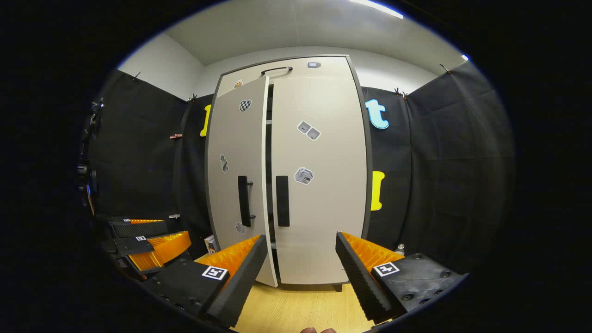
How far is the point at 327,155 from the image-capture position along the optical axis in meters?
0.386

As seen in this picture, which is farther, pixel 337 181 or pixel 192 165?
pixel 192 165

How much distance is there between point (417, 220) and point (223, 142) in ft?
4.273

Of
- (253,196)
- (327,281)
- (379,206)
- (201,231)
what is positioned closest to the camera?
(253,196)

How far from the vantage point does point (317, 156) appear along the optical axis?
38.9cm

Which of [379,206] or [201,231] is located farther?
[379,206]

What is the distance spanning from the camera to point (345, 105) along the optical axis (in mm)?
380

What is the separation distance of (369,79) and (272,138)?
1314mm

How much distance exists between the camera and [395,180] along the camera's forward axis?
3.119 feet

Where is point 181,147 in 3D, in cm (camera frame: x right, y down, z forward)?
(-71.4, -16.1, 71.1)

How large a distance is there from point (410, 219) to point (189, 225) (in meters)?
1.592

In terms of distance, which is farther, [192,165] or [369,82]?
[369,82]

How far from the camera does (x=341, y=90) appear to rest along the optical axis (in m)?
0.381

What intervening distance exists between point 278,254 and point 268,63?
766 millimetres

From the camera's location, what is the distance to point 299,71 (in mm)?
397

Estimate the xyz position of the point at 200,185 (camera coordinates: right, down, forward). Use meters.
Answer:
(-0.559, 0.099, 0.728)

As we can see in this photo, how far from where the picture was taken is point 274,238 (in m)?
0.406

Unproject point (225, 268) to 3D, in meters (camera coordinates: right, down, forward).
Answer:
(-0.050, 0.078, 0.072)

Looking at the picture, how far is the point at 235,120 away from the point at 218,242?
0.479m

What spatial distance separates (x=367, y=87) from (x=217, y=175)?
4.496 feet

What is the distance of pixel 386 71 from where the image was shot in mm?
1003

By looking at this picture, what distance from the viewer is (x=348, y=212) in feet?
1.243

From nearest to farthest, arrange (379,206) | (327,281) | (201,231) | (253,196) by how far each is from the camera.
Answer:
(253,196) → (327,281) → (201,231) → (379,206)
